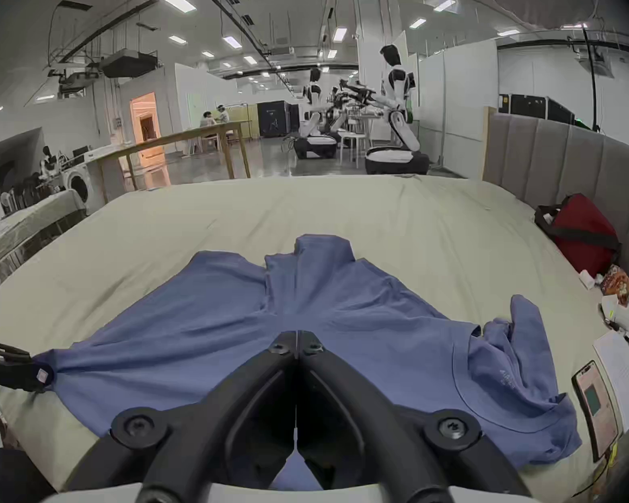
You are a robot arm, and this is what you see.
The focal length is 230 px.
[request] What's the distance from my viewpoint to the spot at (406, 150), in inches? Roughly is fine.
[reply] 86 inches
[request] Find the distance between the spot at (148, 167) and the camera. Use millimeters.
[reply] 5061 millimeters
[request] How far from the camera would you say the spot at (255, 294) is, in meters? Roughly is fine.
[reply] 0.34 meters
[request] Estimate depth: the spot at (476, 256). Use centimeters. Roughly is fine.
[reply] 40 centimeters
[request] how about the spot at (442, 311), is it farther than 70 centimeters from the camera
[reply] no
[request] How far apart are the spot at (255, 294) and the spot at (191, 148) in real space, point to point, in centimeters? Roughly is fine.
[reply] 706 centimeters
